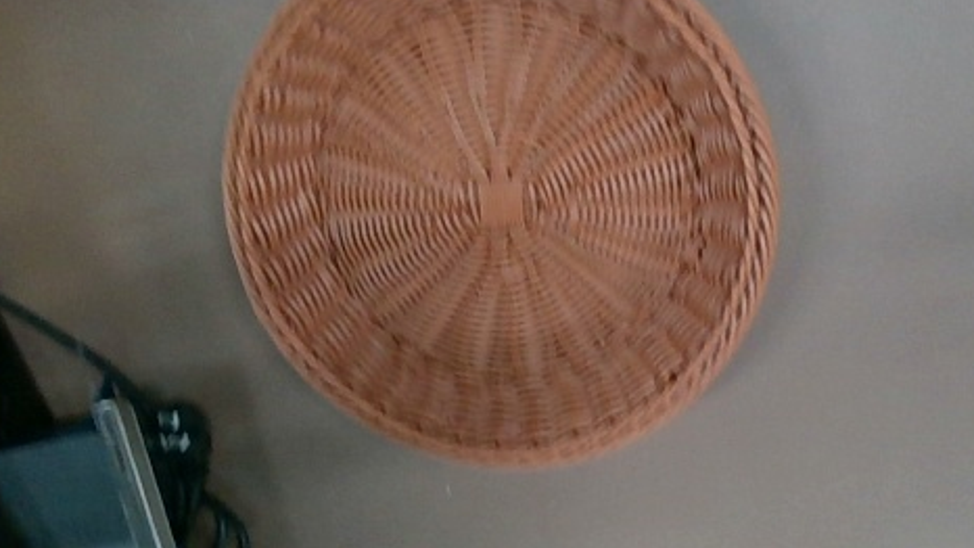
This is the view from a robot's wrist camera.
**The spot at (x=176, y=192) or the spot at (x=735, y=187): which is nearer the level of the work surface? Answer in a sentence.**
It's the spot at (x=176, y=192).

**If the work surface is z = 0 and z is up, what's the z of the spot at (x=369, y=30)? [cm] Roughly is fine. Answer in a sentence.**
Its height is 3 centimetres.

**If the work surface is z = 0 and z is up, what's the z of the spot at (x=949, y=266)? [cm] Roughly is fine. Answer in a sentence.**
It's 0 centimetres up.

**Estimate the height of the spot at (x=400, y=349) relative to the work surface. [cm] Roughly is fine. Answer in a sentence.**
It's 2 centimetres up.

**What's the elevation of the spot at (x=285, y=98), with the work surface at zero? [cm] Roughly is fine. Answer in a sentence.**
It's 4 centimetres up.

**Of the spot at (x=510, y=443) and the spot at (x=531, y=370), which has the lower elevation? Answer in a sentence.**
It's the spot at (x=531, y=370).

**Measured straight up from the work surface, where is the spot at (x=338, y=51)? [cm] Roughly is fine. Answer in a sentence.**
Its height is 3 centimetres.

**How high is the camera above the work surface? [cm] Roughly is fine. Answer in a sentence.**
It's 47 centimetres up.

